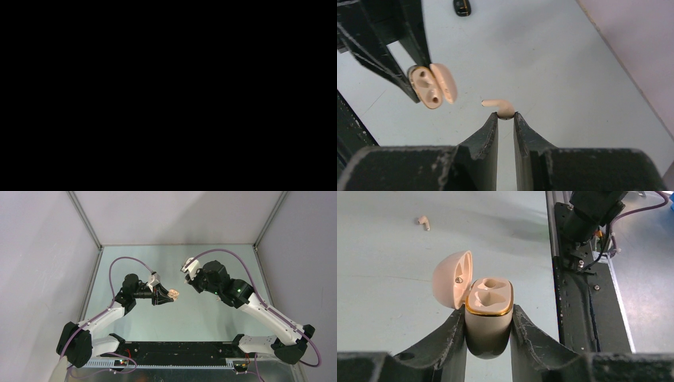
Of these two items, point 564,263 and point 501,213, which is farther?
point 501,213

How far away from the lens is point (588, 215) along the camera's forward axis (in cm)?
43.9

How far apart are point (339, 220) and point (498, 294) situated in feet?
1.377

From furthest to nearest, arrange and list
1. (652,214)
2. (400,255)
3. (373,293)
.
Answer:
1. (652,214)
2. (400,255)
3. (373,293)

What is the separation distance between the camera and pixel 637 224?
630 mm

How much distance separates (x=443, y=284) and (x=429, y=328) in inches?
10.18

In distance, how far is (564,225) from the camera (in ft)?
1.698

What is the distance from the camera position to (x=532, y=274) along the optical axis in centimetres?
45.2

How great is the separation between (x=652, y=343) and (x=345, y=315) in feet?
1.601

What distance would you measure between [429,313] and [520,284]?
0.163 metres

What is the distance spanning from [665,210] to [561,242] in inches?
16.27

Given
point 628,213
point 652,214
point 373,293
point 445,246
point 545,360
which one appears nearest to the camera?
point 545,360

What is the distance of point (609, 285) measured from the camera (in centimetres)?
48.3

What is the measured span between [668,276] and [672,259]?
67mm

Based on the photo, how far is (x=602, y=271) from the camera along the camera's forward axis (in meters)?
0.500

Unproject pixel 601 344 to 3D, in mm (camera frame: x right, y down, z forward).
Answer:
(155, 92, 406)

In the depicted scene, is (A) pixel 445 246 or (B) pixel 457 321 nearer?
(B) pixel 457 321

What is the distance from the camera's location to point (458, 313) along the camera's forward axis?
0.123 metres

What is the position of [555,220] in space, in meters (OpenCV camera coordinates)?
(0.111, -0.145, 0.543)

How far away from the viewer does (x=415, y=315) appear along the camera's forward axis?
351 millimetres

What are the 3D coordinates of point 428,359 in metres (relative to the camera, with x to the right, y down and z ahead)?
(-0.023, 0.021, 0.071)

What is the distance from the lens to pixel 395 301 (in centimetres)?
35.3

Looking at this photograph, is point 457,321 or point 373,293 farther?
point 373,293
